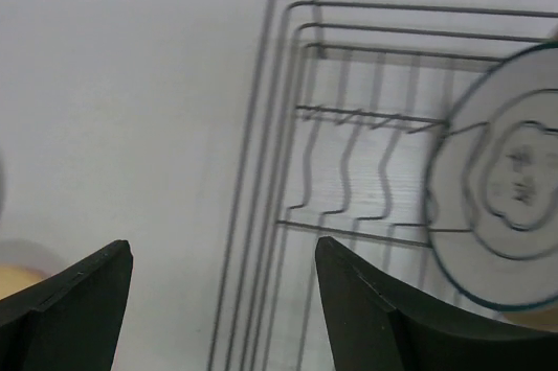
Keeping the gripper fixed, which way in the image must the rack at pixel (372, 49) be moved to line up with it: left or right? Format: JSON

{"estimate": "left"}

Direction check: does moving the rack at pixel (372, 49) to the plate at pixel (522, 200) mean going left or right in the image? Format: JSON

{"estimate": "right"}

In the image, should the rack at pixel (372, 49) move up or down to reach the plate at pixel (522, 200)? Format: JSON

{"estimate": "down"}

